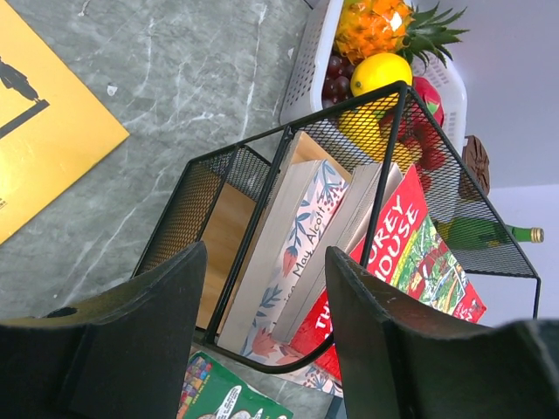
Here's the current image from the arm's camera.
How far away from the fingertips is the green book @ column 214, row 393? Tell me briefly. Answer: Looks like 0.24 m.
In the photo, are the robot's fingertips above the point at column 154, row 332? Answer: Yes.
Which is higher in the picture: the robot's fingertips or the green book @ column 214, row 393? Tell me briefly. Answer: The robot's fingertips are higher in the picture.
